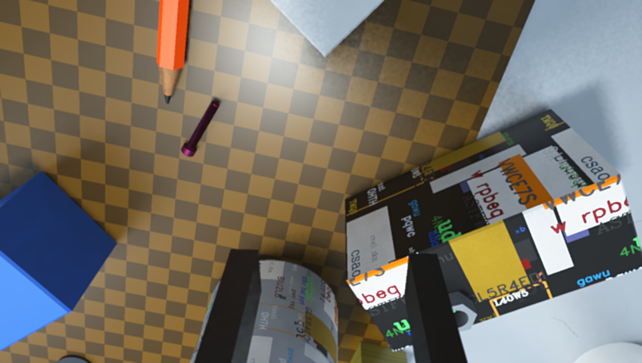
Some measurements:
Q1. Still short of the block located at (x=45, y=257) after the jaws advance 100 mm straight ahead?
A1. no

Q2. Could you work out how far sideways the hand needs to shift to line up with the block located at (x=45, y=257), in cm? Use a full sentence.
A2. Lining my fingers up with the block located at (x=45, y=257) takes a sideways move of 12.0 cm to the left.

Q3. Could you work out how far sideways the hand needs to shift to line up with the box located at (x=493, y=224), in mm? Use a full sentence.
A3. Laterally, the box located at (x=493, y=224) lies away from the gripper tips by 53 mm to the right.

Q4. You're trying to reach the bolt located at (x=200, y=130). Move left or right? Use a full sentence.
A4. Relative to my fingers, the bolt located at (x=200, y=130) is on my left.

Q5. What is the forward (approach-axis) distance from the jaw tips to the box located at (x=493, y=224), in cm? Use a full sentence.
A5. Measured along the approach axis, the fingertips are short of the box located at (x=493, y=224) by 4.8 cm.

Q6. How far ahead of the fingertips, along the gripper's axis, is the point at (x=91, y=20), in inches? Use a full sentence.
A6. The approach-axis offset between the TCP and the point at (x=91, y=20) is 4.1 in.

